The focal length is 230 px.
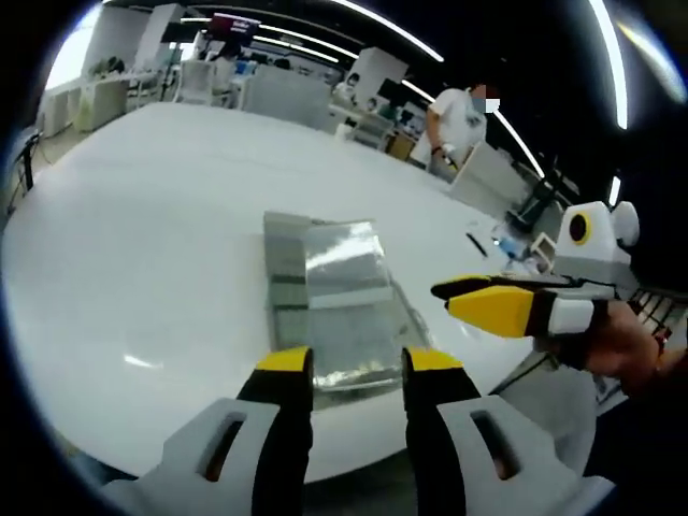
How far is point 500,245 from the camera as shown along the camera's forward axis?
0.888m

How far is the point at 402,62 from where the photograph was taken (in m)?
3.799

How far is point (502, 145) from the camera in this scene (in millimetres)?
3872

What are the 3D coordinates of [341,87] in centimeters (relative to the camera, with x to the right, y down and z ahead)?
(-22.8, -298.2, 342.8)

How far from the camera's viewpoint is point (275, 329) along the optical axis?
0.578 ft

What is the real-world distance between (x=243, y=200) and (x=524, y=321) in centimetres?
40.7

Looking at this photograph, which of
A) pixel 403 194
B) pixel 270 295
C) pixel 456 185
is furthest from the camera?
pixel 456 185

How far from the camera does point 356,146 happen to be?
1.059 metres

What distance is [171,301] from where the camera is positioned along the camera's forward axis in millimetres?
179

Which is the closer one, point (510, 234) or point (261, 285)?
point (261, 285)

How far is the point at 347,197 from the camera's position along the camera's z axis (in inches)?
21.23

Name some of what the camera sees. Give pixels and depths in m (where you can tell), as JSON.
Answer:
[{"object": "worktop", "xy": [140, 280]}, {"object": "person", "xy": [458, 122], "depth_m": 1.243}]

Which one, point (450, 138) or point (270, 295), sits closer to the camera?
point (270, 295)

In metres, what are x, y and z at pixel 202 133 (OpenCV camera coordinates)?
(-0.443, -0.341, 0.497)

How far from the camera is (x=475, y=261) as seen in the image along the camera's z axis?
0.599 m

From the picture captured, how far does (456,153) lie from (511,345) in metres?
1.367

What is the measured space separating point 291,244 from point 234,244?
8.2 cm

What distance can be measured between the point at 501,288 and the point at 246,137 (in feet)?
2.428
